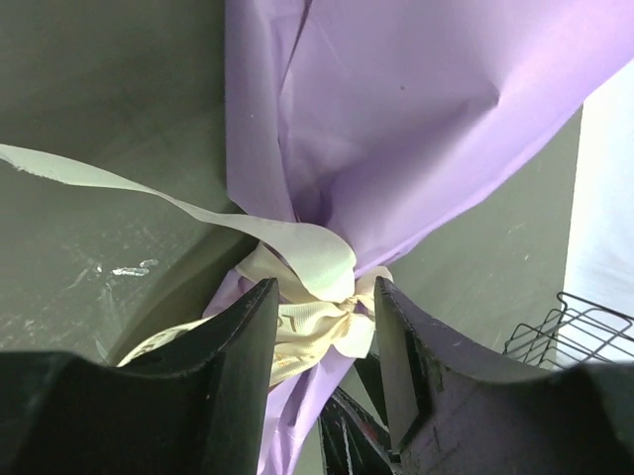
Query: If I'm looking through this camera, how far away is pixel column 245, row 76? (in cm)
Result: 13.4 centimetres
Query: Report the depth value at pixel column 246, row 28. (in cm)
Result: 12.2 centimetres
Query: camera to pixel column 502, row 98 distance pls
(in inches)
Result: 4.4 inches
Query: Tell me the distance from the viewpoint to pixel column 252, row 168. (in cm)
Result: 15.4 centimetres
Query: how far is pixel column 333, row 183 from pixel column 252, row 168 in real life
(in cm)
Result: 3.3 centimetres
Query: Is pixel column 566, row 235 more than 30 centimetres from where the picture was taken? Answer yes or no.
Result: yes
